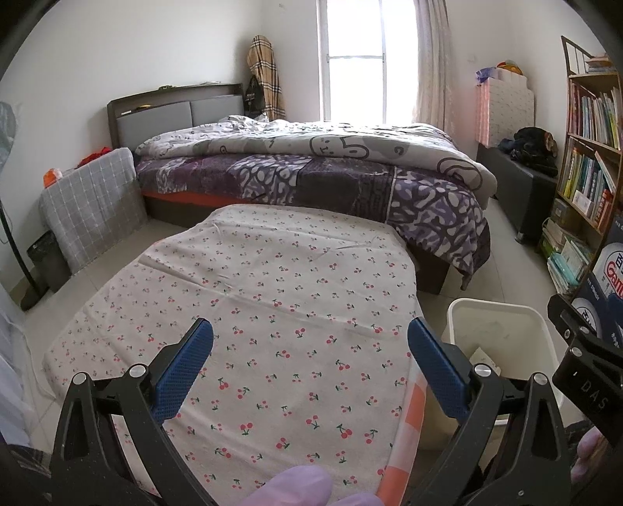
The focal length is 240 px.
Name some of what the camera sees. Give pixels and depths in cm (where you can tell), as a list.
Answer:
- boxes (611,288)
- bin (502,343): 34.7 cm

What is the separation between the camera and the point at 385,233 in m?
0.524

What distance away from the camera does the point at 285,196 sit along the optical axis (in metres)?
0.716

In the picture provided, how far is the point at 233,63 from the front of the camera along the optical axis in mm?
1901

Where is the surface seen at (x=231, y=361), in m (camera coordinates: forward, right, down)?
(0.283, -0.106, 0.140)

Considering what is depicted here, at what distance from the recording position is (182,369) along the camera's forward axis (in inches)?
2.91

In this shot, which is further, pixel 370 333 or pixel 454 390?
pixel 370 333

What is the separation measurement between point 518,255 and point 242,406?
4.238 ft

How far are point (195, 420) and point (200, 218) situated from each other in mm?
994

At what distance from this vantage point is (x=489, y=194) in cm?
58.6

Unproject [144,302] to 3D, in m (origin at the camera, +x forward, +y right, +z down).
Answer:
(0.365, -0.314, 0.090)

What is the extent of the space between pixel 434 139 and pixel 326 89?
1780 millimetres

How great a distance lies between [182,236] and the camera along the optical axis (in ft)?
1.803

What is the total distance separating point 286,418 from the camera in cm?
21.9

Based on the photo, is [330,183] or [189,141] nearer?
[330,183]

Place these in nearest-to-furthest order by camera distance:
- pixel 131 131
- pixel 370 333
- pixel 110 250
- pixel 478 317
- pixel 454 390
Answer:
pixel 454 390 < pixel 370 333 < pixel 478 317 < pixel 110 250 < pixel 131 131

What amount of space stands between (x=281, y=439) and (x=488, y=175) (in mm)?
805

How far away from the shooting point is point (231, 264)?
453 millimetres
